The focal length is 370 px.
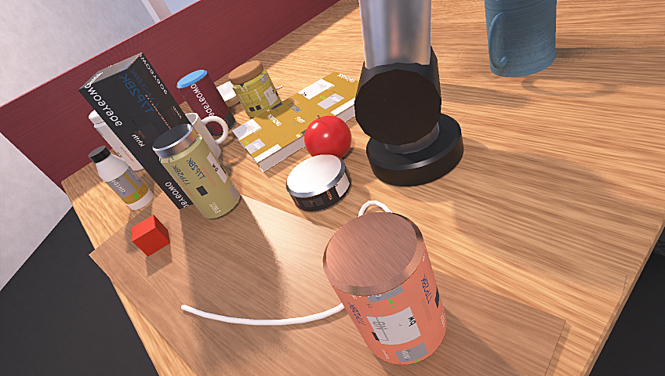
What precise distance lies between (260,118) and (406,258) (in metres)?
0.540

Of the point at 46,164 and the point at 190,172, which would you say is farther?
the point at 46,164

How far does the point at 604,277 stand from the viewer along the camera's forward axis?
0.992ft

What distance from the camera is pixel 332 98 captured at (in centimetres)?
67.4

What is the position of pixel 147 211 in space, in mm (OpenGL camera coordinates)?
(-317, -40, -637)

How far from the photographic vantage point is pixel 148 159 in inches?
21.40

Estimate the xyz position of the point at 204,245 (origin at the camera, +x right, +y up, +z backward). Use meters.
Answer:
(-0.177, -0.079, -0.511)

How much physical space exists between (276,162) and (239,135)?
0.127 metres

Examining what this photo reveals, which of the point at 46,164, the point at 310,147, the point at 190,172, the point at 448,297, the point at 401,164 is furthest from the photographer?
the point at 46,164

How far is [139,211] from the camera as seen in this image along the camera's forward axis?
65.4 cm

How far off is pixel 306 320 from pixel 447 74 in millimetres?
484

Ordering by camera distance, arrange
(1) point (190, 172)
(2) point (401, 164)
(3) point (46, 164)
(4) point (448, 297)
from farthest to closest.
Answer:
(3) point (46, 164)
(1) point (190, 172)
(2) point (401, 164)
(4) point (448, 297)

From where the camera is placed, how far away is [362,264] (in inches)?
9.92

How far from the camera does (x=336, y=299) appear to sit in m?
0.372

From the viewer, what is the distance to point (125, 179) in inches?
24.73

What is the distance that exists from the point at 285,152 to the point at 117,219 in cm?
32.9

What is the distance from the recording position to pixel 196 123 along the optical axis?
65.9cm

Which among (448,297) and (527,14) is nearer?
(448,297)

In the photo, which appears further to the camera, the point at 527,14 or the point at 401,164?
the point at 527,14

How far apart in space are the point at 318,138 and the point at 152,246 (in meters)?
0.284

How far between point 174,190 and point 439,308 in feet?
1.483

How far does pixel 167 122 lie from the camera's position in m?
0.515

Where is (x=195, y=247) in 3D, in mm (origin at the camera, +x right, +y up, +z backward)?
(-190, -82, -515)
